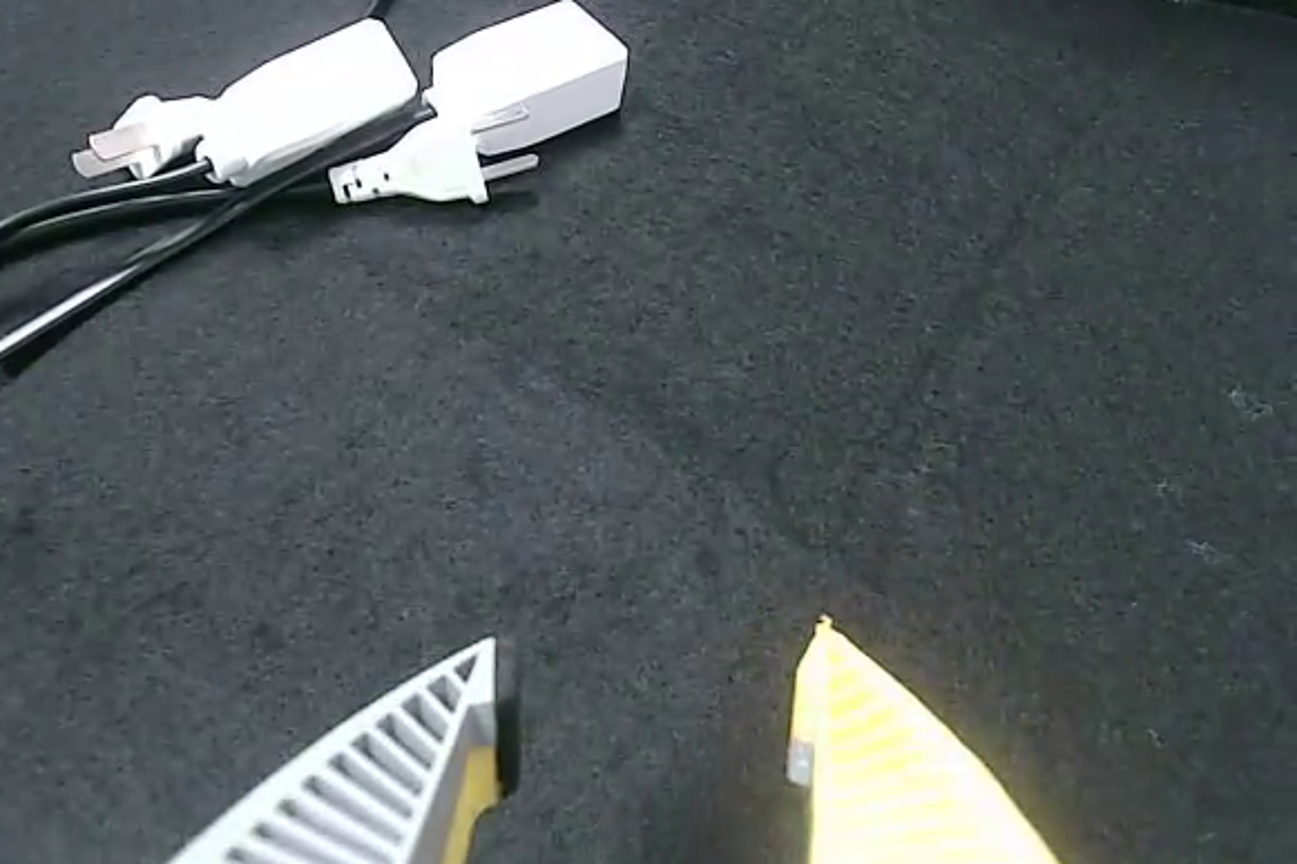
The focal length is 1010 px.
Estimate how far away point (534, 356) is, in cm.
22.7
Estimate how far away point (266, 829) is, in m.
0.092
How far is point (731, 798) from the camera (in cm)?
17.9
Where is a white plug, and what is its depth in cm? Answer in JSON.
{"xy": [431, 166], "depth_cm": 24.2}
